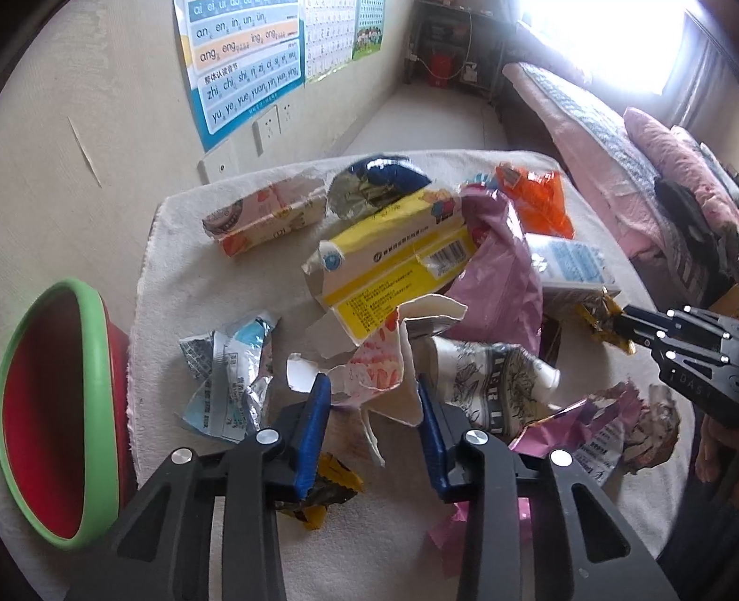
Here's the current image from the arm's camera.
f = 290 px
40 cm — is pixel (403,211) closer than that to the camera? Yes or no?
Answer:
Yes.
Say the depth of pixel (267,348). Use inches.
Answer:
6.0
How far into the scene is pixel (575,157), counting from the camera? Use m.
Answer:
0.523
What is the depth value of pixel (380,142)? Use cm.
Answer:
114.8
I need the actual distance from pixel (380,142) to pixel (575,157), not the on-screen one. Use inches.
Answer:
33.3
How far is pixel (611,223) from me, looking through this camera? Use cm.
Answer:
37.7
